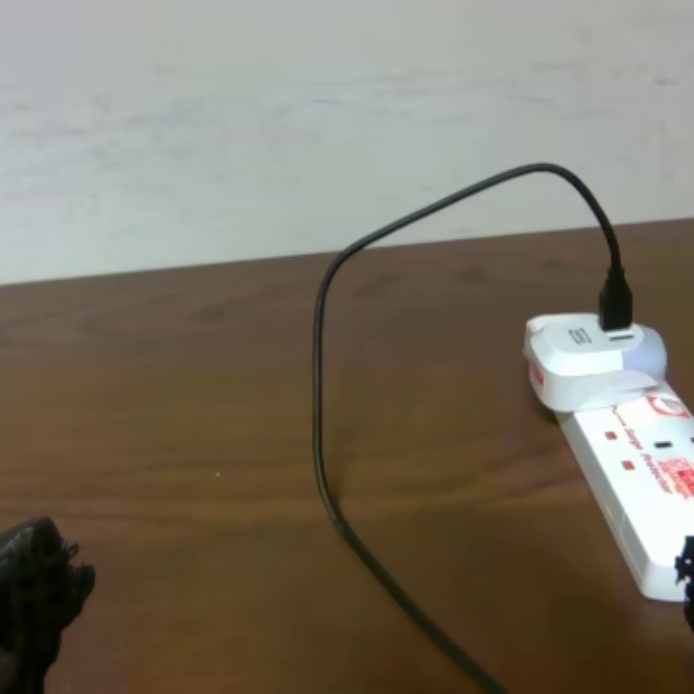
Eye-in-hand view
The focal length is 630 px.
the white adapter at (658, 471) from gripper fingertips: 24.1 centimeters
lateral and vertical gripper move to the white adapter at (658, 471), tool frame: 13.5 centimeters right, 10.5 centimeters down
